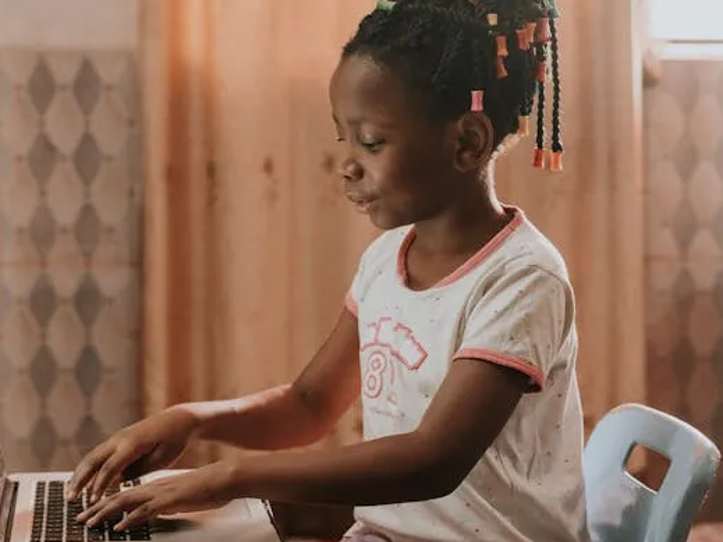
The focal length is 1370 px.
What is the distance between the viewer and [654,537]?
4.04 ft

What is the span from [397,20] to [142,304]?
1911 mm

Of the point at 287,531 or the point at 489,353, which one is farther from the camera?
the point at 287,531

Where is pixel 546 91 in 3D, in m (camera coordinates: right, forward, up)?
(0.41, 3.01, 0.39)

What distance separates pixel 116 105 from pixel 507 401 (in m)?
2.11

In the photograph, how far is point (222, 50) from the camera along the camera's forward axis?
10.1 feet

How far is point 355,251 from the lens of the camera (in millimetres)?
3135

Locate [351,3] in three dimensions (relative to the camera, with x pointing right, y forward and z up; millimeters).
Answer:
(-22, 3088, 605)

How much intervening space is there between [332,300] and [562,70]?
2.43 ft

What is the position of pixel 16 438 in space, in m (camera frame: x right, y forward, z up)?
(-0.82, 3.26, -0.40)

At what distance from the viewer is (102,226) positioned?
3235 mm

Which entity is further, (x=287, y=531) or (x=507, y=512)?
(x=287, y=531)

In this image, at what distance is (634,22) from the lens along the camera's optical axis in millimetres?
3104

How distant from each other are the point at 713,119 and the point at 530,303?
7.14 feet

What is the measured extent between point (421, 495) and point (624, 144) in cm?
201

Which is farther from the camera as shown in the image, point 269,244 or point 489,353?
point 269,244

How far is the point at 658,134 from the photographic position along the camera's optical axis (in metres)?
3.33

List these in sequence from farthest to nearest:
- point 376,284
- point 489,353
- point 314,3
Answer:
1. point 314,3
2. point 376,284
3. point 489,353

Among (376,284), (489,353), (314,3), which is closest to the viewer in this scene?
(489,353)

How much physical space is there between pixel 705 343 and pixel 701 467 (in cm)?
228

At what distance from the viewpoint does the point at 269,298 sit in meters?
3.13

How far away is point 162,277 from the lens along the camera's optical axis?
3086 mm

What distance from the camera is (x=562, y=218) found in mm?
3139
